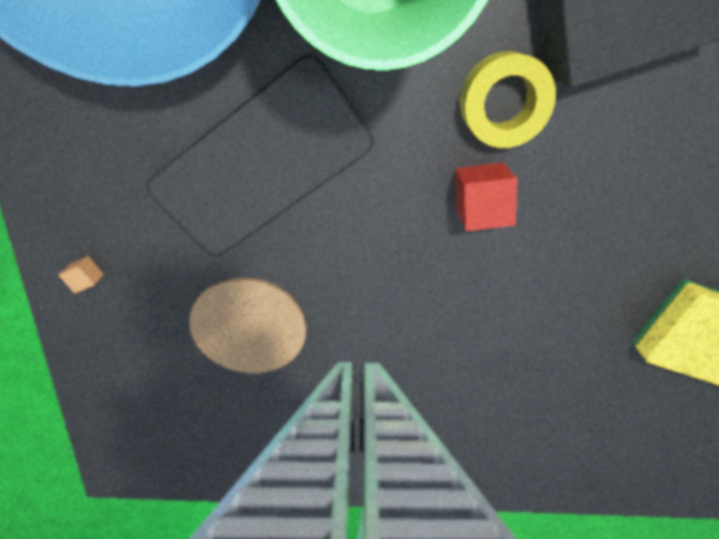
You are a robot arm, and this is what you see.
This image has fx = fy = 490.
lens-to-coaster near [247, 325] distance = 0.39 metres
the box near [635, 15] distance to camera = 0.25 metres
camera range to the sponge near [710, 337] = 0.37 metres
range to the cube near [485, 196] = 0.30 metres
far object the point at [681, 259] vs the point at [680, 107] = the point at [681, 259]
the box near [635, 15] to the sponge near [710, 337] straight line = 0.25 metres
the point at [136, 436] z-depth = 0.45 metres
